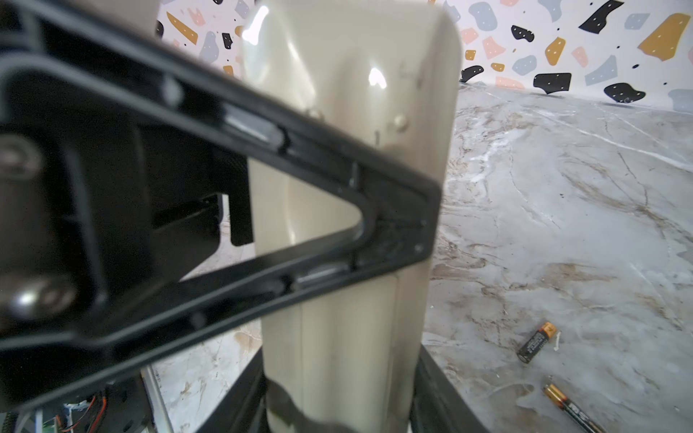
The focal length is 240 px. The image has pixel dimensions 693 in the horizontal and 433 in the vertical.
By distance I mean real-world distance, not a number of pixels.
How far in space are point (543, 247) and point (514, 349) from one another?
0.390 feet

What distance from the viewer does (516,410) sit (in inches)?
8.08

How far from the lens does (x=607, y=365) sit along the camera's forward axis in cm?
20.9

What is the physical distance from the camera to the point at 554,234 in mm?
287

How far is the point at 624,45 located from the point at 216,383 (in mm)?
721

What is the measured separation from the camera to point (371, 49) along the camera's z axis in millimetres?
47

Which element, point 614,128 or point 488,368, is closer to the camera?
point 488,368

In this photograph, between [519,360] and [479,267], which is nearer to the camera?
[519,360]

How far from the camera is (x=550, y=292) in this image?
25.2 centimetres

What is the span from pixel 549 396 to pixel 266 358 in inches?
10.21

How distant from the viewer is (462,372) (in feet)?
0.751

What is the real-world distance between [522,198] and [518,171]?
0.163ft

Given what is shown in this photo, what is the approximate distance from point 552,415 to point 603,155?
0.331 metres

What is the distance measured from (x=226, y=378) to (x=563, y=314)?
1.173 ft

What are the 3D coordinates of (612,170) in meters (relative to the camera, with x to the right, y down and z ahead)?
(0.358, -0.054, 0.321)

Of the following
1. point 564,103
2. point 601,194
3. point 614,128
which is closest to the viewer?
point 601,194

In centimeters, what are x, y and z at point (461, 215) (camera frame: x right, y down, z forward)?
(16.3, 0.2, 33.1)

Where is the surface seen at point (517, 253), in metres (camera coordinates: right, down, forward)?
(0.205, 0.043, 0.283)

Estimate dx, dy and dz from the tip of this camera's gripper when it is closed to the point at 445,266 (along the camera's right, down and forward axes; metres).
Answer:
(0.127, 0.009, 0.199)

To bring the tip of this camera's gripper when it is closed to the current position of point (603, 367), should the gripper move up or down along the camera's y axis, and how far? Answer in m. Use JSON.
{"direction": "down", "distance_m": 0.073}

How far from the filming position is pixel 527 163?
0.359 m

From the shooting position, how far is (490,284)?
0.270 m

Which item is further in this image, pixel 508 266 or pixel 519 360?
pixel 508 266

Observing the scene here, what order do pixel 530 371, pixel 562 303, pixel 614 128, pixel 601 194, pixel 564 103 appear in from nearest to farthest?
pixel 530 371
pixel 562 303
pixel 601 194
pixel 614 128
pixel 564 103

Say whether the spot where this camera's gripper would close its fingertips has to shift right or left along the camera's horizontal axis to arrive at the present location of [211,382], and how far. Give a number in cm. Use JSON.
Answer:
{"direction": "left", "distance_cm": 14.5}

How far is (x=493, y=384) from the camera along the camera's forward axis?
0.219 m

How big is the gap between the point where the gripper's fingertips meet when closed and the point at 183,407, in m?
0.283
